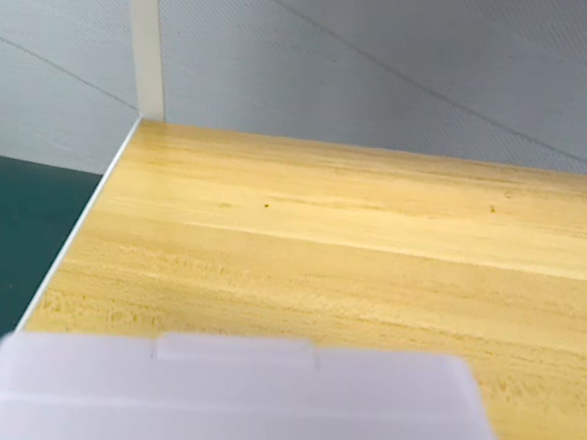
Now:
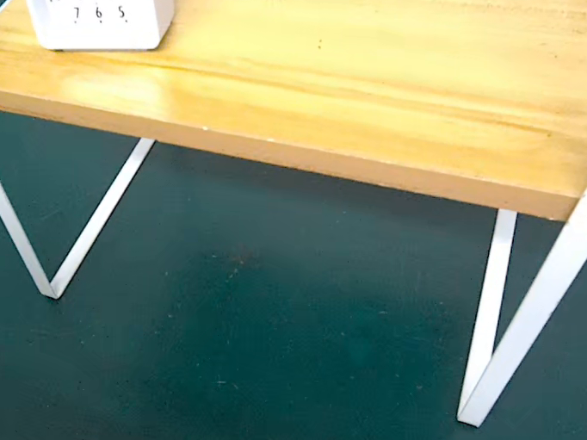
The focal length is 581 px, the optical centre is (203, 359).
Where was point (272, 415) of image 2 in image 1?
out of view
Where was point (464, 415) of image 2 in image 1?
out of view
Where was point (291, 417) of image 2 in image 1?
out of view
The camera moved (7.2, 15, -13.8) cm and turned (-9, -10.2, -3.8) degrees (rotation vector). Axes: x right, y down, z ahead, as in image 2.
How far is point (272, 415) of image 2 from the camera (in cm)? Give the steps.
Same point in image 1: out of view, so can't triangulate
Depth by eye ~ 35.9 cm
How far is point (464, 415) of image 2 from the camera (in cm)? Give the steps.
Same point in image 1: out of view, so can't triangulate
Depth by eye ~ 33.4 cm
